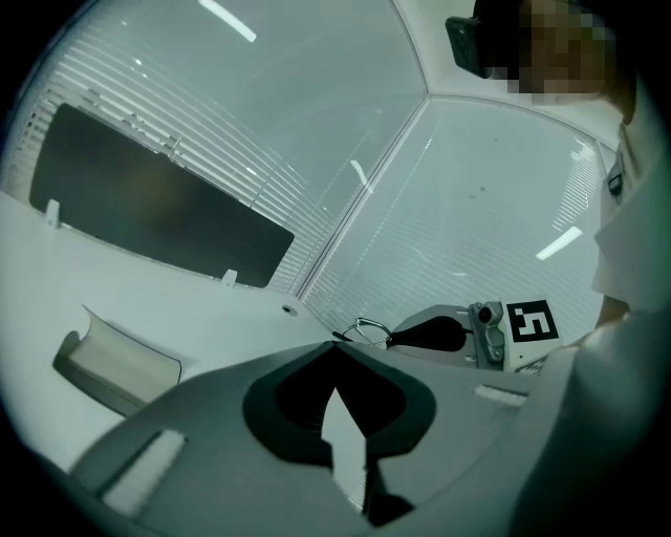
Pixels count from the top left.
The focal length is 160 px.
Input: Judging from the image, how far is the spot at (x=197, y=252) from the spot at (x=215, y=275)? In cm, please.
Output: about 9.4 centimeters
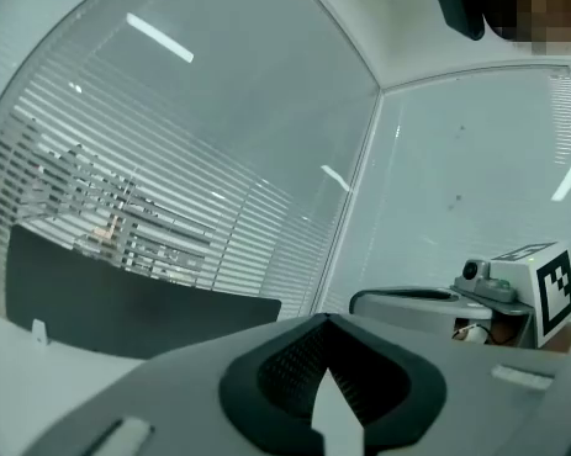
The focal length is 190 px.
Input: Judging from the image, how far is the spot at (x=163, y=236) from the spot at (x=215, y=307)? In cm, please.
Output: about 27.5 centimeters
